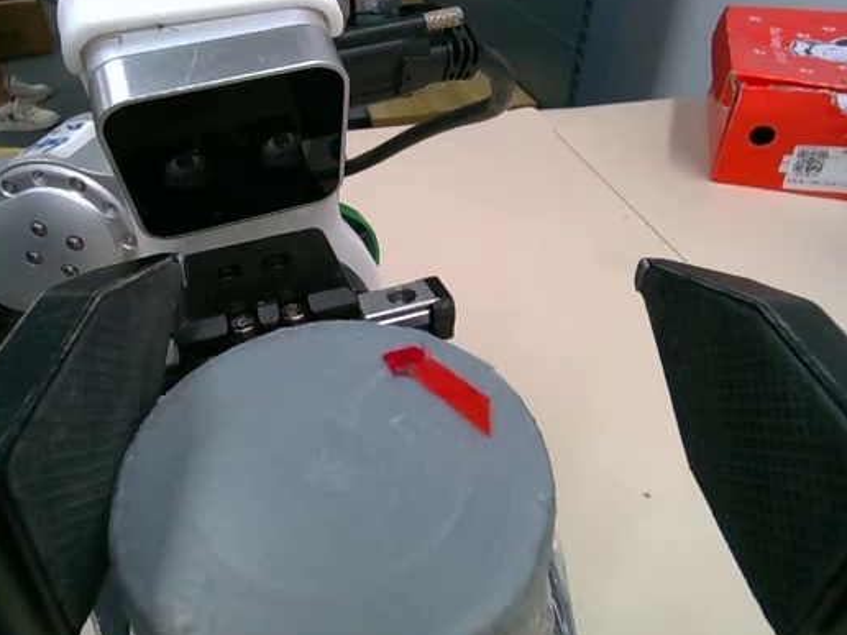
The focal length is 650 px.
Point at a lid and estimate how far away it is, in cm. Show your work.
Location: (335, 504)
Edges: (117, 490), (553, 490)
Apparent size = 553 − 117 = 436 px
Real size ≈ 4.8 cm
Distance from the camera = focal length × real size ÷ apparent size = 650 × 4.8 ÷ 436 = 7.2 cm
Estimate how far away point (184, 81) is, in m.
0.104
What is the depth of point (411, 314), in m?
0.142
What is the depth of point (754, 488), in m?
0.071
